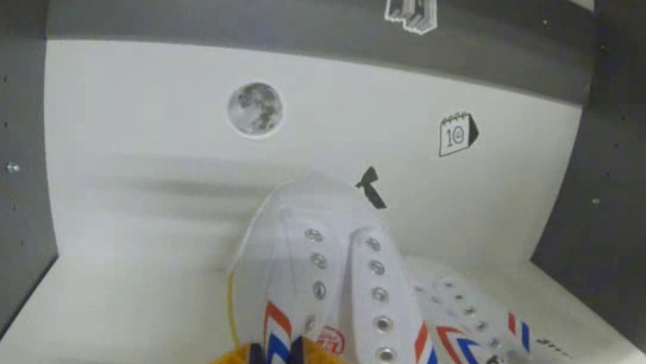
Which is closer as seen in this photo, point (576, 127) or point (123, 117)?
point (123, 117)

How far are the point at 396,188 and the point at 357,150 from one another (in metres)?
0.050

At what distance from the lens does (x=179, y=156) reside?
0.237 metres

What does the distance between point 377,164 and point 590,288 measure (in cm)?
27.7

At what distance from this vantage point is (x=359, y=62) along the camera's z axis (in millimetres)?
240

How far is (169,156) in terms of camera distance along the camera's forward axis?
23.5cm

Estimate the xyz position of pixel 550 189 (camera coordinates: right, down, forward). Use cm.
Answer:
(23.8, 1.4, 34.7)

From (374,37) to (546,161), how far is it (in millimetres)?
226

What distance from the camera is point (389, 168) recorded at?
28.0 centimetres

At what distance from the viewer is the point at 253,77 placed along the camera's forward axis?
0.745 ft

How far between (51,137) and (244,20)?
0.158 meters

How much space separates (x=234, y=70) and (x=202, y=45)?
0.089 feet

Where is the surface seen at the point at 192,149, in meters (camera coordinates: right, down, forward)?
(-0.085, -0.024, 0.237)

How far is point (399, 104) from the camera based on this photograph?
0.856ft

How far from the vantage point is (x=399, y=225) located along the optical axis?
0.303 metres

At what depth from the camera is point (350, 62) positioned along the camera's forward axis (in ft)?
0.785

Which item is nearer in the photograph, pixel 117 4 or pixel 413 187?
pixel 117 4

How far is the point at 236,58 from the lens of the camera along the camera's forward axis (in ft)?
0.719

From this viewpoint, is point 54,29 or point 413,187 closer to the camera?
point 54,29

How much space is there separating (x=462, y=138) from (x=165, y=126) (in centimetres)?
22.1

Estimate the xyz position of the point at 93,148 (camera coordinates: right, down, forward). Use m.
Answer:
(-0.153, -0.024, 0.220)
